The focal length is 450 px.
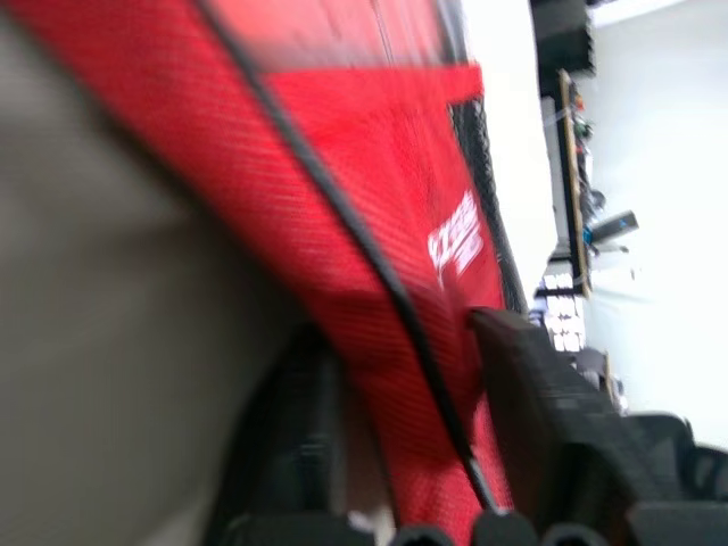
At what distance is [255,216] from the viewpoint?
0.07 metres

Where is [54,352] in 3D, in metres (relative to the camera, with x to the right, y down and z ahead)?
(-0.047, 0.012, 0.067)

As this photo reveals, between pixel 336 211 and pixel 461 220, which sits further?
pixel 461 220

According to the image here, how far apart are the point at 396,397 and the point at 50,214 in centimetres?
6.2

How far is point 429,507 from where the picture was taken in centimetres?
9.0

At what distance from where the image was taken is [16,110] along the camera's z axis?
0.06 meters

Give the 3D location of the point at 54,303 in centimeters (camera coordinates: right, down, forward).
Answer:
(-4.7, 0.4, 6.7)

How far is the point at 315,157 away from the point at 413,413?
0.05m

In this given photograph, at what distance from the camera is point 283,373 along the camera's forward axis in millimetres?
70

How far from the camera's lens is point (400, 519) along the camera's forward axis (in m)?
0.09

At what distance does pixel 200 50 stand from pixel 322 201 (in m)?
0.03

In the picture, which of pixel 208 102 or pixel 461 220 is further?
pixel 461 220

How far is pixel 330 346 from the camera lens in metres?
0.07

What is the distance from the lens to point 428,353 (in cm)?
7.7

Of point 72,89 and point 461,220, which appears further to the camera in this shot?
point 461,220

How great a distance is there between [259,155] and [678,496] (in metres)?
0.07

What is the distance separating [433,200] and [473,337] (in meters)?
0.04

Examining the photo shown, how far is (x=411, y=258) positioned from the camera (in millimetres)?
80

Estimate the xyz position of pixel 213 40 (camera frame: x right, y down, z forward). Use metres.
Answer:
(-0.021, -0.033, 0.062)

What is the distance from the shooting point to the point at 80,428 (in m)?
0.07

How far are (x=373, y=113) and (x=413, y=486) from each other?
75 millimetres
